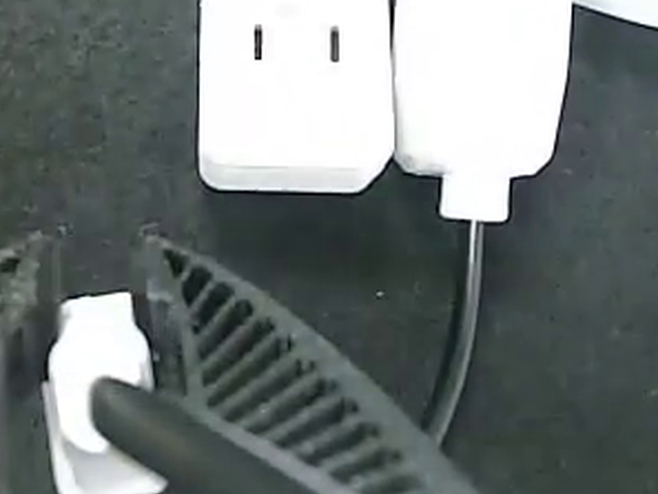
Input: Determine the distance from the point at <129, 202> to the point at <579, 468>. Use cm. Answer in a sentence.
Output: I get 8.4 centimetres.
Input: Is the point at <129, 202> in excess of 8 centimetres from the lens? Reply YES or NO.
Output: YES
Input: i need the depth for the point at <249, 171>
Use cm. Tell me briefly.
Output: Roughly 15.4 centimetres.
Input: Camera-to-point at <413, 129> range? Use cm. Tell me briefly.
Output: Looks like 15.8 centimetres.
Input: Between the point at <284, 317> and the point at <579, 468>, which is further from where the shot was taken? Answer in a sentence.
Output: The point at <579, 468> is the farther one.
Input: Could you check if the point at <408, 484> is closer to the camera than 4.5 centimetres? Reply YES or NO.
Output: NO
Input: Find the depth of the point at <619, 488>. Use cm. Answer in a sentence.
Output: The camera is 17.6 centimetres from the point at <619, 488>.
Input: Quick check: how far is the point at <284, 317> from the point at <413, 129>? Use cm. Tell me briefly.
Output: 5.5 centimetres or so.
